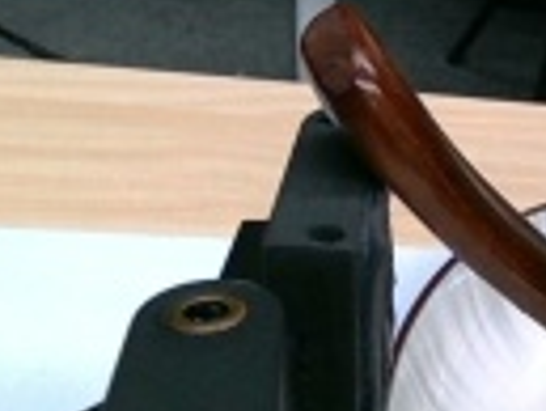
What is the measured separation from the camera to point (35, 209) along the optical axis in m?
0.28

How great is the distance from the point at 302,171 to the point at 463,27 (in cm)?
155.6

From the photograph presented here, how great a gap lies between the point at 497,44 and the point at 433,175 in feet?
5.00

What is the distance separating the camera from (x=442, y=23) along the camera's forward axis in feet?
5.20

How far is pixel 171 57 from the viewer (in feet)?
4.77

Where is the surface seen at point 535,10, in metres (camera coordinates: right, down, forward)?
(0.487, -0.362, 1.638)

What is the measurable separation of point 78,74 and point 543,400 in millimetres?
202

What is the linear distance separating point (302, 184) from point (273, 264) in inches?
0.56

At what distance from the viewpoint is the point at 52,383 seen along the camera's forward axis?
0.21 meters

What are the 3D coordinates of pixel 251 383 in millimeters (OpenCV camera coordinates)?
(-1, 13, 67)

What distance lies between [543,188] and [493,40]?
1304mm

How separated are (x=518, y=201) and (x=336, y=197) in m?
0.23

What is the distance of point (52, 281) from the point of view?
230mm

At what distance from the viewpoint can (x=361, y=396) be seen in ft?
0.28

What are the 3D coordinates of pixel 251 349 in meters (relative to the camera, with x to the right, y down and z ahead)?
(-0.001, 0.011, 0.071)

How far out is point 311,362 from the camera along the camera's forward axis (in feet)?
0.27

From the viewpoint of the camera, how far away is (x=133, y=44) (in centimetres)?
146.7

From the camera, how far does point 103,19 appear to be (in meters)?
1.51
